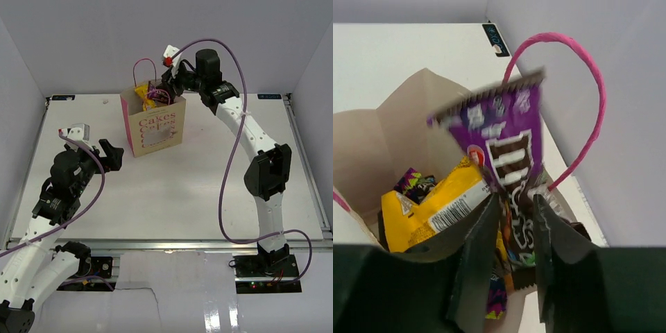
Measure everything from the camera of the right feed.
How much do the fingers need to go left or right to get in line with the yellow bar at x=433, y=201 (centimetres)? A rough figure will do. 6cm left
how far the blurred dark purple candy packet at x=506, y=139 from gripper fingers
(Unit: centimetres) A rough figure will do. roughly 4cm
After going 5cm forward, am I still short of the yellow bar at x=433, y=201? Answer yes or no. no
